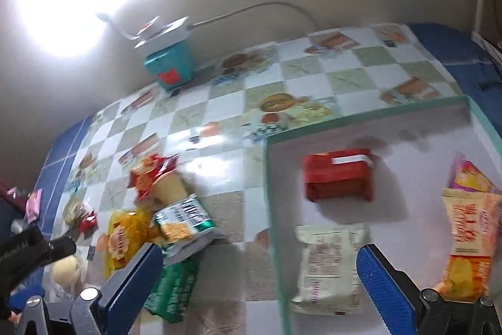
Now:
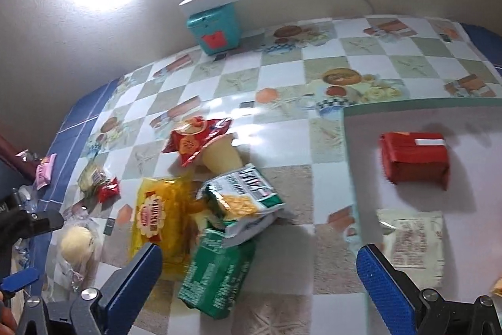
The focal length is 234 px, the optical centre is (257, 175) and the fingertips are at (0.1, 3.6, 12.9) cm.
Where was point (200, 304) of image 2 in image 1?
[158, 310]
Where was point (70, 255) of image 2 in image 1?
[61, 279]
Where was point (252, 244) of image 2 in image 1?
[193, 261]
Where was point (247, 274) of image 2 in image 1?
[194, 285]
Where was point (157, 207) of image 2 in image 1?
[122, 235]
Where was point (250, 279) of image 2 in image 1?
[197, 289]
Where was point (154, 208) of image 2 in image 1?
[120, 236]
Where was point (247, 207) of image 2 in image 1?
[183, 232]
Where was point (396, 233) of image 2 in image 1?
[310, 247]
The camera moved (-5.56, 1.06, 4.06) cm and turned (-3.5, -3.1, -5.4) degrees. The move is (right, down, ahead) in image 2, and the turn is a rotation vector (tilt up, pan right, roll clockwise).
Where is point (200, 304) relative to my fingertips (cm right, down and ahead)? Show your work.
Same point in image 1: (158, 310)
Lens distortion: too large to triangulate
Depth by eye ≈ 16.3 cm
Right of the camera ≈ -4.5 cm
Down from the camera ≈ 10.2 cm
Offset = (right, down, depth) - fingertips = (-4.5, 10.2, 16.3) - (0.1, 3.6, 12.9) = (-4.6, 6.6, 3.4) cm
Between the fingers? no
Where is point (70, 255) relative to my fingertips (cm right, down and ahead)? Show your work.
Same point in image 1: (61, 279)
Lens distortion: too large to triangulate
Depth by eye ≈ 21.8 cm
Right of the camera ≈ -24.3 cm
Down from the camera ≈ 10.3 cm
Offset = (right, down, depth) - fingertips = (-24.3, 10.3, 21.8) - (0.1, 3.6, 12.9) = (-24.4, 6.7, 8.9) cm
Between the fingers? no
